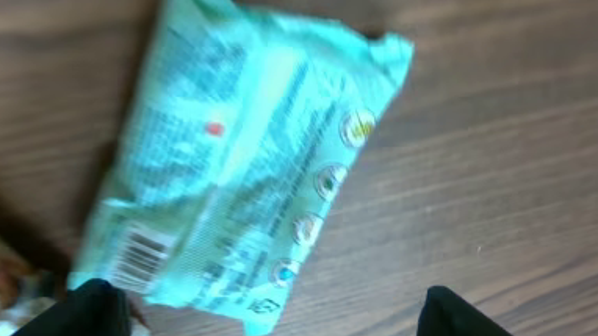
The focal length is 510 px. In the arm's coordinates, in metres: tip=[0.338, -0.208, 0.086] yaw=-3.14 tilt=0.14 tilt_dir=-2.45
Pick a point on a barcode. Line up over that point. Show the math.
Barcode: pixel (144, 253)
Spot straight below the gripper: (241, 154)
Offset right in the picture: about -0.033 m
Offset up in the picture: about -0.034 m
Picture right, in the arm's axes = (cos(yaw), sin(yaw)) = (cos(-3.14), sin(-3.14)) = (-1.000, -0.002)
Picture up, in the arm's axes = (-sin(yaw), cos(yaw)) = (0.002, -1.000)
Move = offset right * picture right + offset up * picture up = -0.033 * (-1.000, -0.002) + (-0.034) * (0.002, -1.000) = (0.033, 0.034) m
Goal = tip + move = (0.338, -0.208) + (0.033, 0.034) = (0.371, -0.174) m
Distance to move = sqrt(0.033^2 + 0.034^2) = 0.047 m
Lined up already (within 0.02 m)? 0.047 >= 0.02, so no
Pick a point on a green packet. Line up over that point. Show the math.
Green packet: pixel (270, 86)
Spot straight below the gripper: (241, 154)
Offset right in the picture: about 0.009 m
Offset up in the picture: about 0.023 m
Picture right, in the arm's axes = (cos(yaw), sin(yaw)) = (cos(-3.14), sin(-3.14)) = (-1.000, -0.002)
Picture up, in the arm's axes = (-sin(yaw), cos(yaw)) = (0.002, -1.000)
Move = offset right * picture right + offset up * picture up = 0.009 * (-1.000, -0.002) + 0.023 * (0.002, -1.000) = (-0.009, -0.023) m
Goal = tip + move = (0.338, -0.208) + (-0.009, -0.023) = (0.329, -0.231) m
Distance to move = sqrt((-0.009)^2 + (-0.023)^2) = 0.025 m
Lined up already (within 0.02 m)? 0.025 >= 0.02, so no
